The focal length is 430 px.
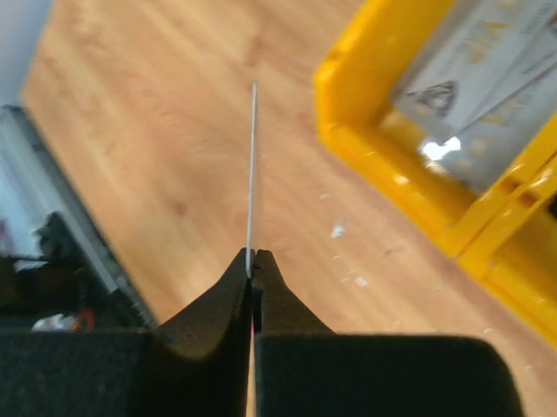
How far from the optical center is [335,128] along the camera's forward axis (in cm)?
27.3

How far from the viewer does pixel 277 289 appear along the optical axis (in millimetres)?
105

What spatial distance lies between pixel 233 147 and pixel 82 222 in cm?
26.6

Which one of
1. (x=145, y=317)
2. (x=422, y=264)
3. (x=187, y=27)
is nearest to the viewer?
(x=422, y=264)

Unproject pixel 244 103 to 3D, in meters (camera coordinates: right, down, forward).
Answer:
(-0.029, -0.092, 0.369)

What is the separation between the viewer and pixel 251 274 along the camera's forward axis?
11.7 cm

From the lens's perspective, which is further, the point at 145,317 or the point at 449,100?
the point at 145,317

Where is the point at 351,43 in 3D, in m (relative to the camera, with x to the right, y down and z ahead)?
(0.039, -0.088, 0.227)

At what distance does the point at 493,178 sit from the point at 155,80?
12.96 inches

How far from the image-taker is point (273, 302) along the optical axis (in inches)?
3.72

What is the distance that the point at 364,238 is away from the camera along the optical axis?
0.313 metres

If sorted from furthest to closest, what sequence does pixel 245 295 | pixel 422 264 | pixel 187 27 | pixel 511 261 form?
pixel 187 27 > pixel 422 264 > pixel 511 261 > pixel 245 295

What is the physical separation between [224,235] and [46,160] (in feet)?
1.125

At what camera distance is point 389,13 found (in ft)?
0.741

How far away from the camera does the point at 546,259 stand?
0.243m

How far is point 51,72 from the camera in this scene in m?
0.544

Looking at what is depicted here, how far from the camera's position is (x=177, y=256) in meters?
0.429

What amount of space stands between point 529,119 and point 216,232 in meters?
0.264

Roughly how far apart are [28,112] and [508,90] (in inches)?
23.39

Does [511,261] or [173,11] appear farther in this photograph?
[173,11]

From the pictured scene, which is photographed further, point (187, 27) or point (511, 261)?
point (187, 27)

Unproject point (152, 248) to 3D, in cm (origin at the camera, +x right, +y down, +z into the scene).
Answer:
(-13.3, 4.2, 45.0)

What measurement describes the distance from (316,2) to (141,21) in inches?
8.27
